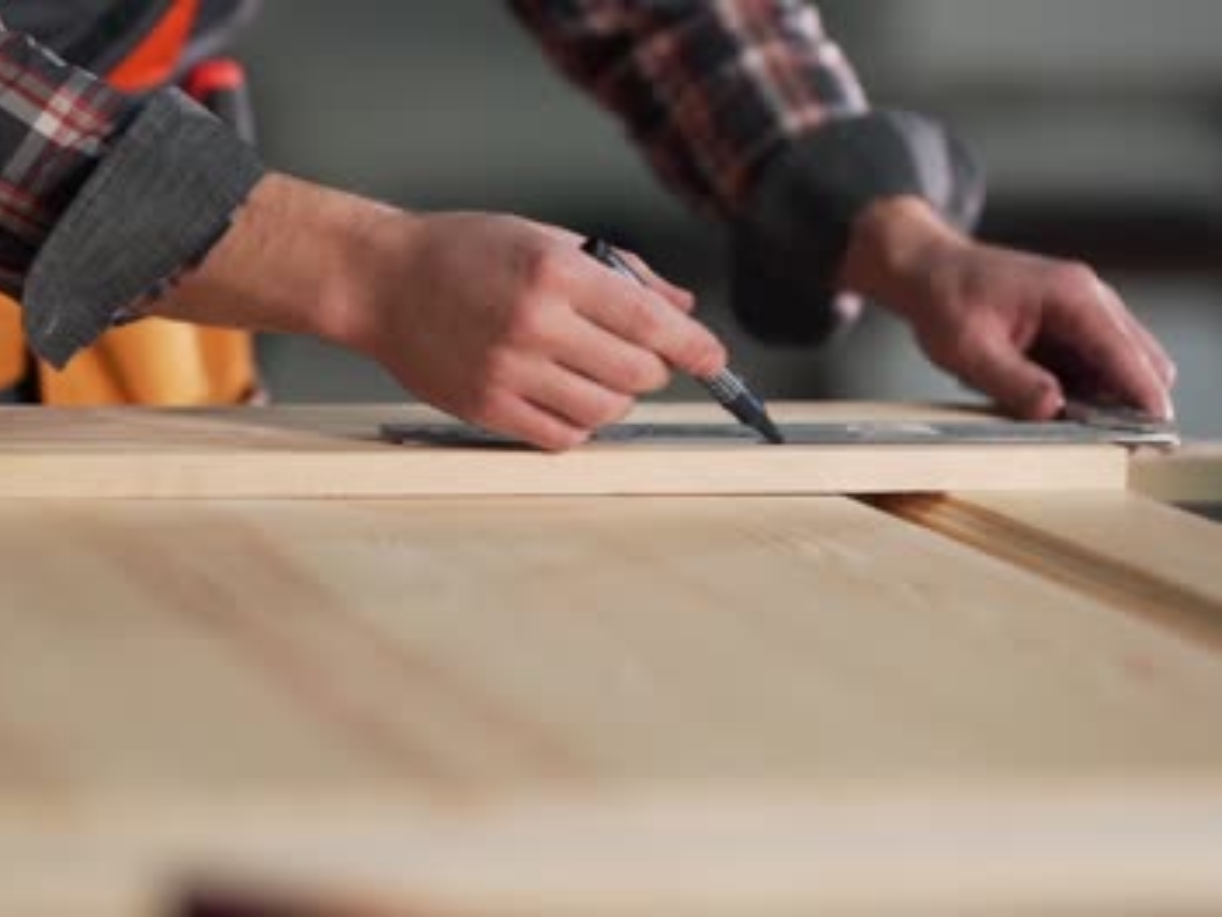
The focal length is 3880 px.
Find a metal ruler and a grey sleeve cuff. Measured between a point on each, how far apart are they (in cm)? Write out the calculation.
Metal ruler: pixel (855, 435), depth ≈ 148.2 cm
Grey sleeve cuff: pixel (137, 224), depth ≈ 145.7 cm
Offset in the image plane ≈ 28.4 cm
Depth offset = 148.2 - 145.7 = 2.5 cm
Distance = sqrt(offset in the image plane^2 + depth offset^2) = sqrt(28.4^2 + 2.5^2) = 28.5 cm
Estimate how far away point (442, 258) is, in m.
1.435
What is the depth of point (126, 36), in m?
1.808
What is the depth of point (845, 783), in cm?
101.9
